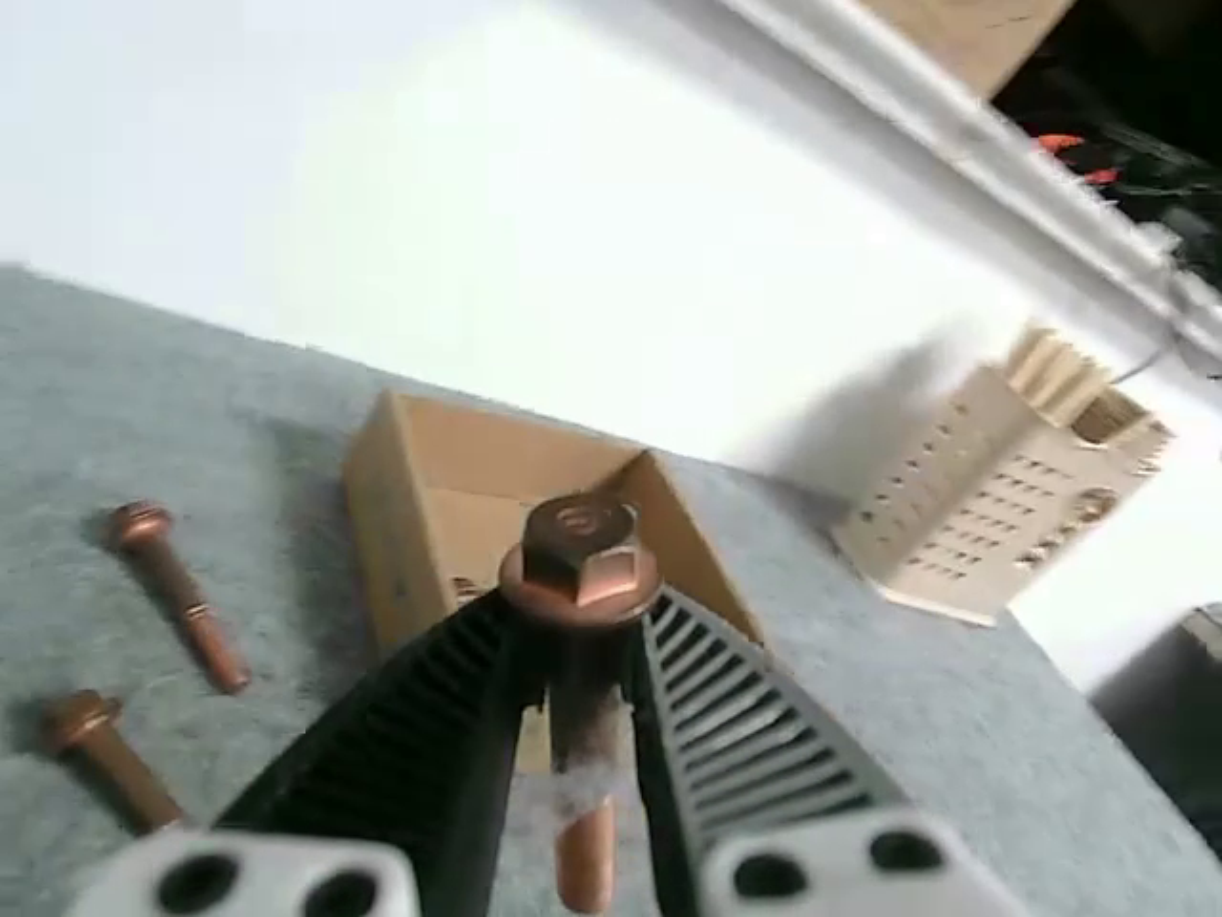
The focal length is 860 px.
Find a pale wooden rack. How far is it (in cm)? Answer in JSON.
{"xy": [993, 491], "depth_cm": 53.7}
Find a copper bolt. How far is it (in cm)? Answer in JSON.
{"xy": [579, 558], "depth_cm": 10.9}
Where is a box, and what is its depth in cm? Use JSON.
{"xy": [405, 526], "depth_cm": 32.5}
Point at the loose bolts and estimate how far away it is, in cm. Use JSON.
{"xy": [107, 751], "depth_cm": 23.4}
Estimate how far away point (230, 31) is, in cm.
35.0
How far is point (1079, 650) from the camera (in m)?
0.905
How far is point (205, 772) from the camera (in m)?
0.255
